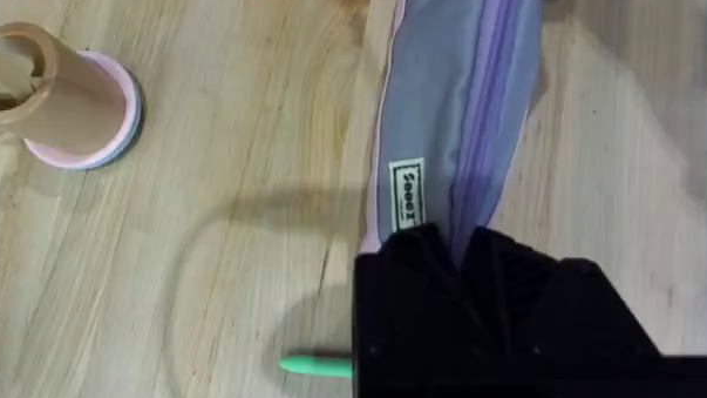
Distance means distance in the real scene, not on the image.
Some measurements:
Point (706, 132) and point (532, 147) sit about 110 millimetres from each other.
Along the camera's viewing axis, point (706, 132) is 277 millimetres out.
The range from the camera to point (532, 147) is 279 millimetres.
